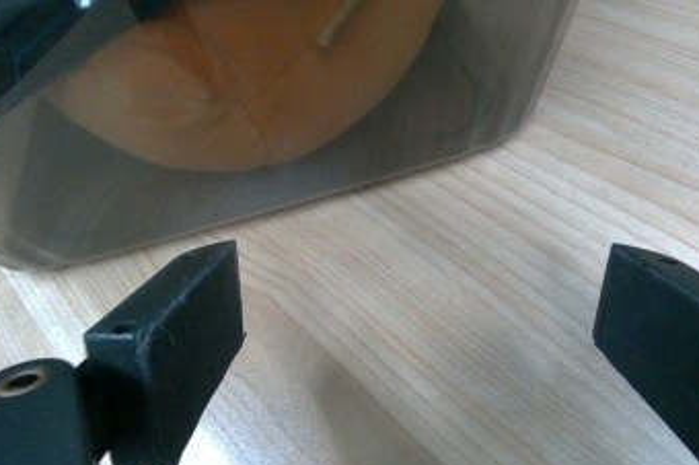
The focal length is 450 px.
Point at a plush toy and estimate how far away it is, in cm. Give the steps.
Location: (237, 81)
Endpoints: (54, 85), (395, 85)
Size in pixels = 395 - 54 = 341 px
True size ≈ 7.3 cm
Distance = focal length × true size / size in pixels = 450 × 7.3 / 341 = 9.6 cm
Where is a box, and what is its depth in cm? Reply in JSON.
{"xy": [60, 192], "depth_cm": 11.6}
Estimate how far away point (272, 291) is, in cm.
13.8
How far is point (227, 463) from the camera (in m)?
0.115
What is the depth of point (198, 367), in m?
0.076
